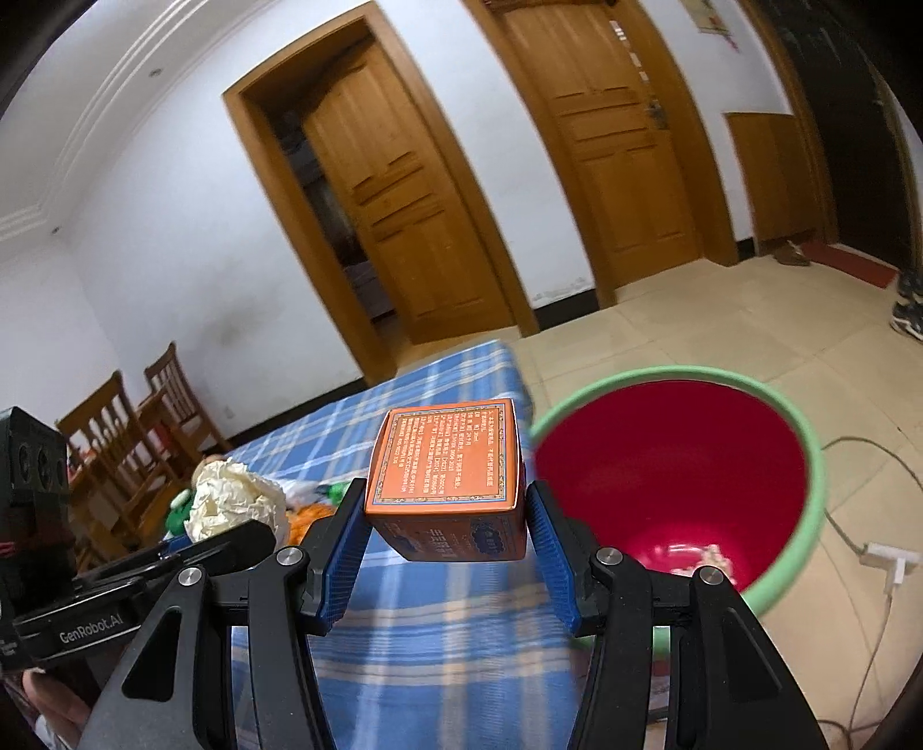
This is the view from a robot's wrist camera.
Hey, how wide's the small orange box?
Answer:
4.8cm
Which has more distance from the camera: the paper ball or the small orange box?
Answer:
the paper ball
